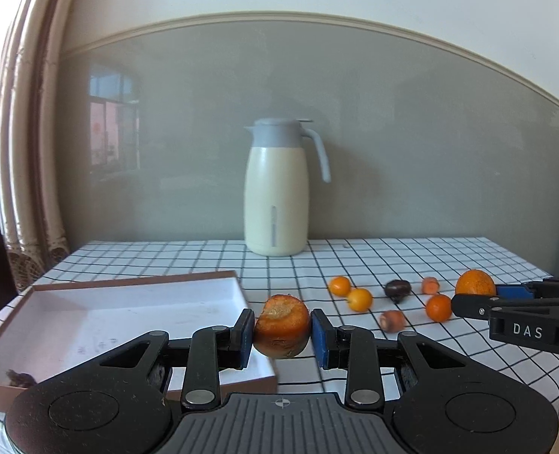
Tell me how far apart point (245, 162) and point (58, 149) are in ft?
1.788

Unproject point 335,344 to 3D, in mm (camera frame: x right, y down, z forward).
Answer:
(21, 44, 97)

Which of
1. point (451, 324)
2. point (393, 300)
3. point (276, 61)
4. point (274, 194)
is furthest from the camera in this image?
point (276, 61)

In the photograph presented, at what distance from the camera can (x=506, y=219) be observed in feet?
2.321

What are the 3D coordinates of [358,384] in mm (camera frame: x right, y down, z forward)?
(21, 41, 63)

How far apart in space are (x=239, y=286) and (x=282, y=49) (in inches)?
21.55

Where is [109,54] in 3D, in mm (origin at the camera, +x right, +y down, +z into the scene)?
(-445, -466, 539)

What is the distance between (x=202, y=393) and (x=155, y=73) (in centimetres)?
71.8

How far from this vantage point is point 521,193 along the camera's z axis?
0.687m

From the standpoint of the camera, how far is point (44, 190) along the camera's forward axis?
52.8 centimetres

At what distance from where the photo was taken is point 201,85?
1.923ft

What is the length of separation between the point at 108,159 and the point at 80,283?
408 mm

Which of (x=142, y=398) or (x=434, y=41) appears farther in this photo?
(x=434, y=41)

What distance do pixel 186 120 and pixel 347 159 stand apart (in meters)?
0.391

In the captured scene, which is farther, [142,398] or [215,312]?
[215,312]

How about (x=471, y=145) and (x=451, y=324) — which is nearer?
(x=451, y=324)

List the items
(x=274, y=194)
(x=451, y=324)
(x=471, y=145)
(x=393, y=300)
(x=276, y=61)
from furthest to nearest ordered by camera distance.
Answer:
(x=471, y=145) > (x=276, y=61) > (x=274, y=194) > (x=393, y=300) > (x=451, y=324)

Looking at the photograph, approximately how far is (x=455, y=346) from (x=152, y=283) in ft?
1.362

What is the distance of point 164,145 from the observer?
61.6 centimetres

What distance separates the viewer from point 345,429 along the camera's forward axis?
47 mm

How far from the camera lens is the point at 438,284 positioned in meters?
0.405

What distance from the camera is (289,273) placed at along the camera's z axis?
496 mm

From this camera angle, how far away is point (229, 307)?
38.0 centimetres
